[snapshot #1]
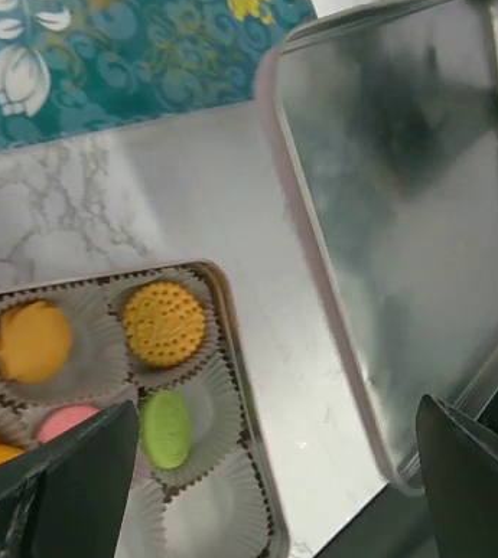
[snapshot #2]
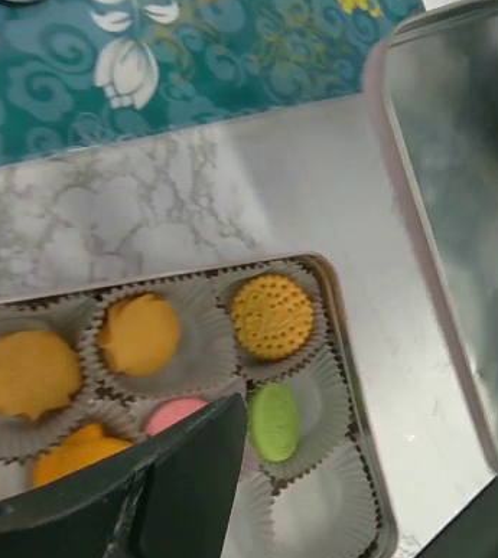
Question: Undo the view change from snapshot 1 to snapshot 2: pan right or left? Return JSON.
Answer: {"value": "right"}

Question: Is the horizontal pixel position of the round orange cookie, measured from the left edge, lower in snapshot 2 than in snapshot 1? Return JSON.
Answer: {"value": "no"}

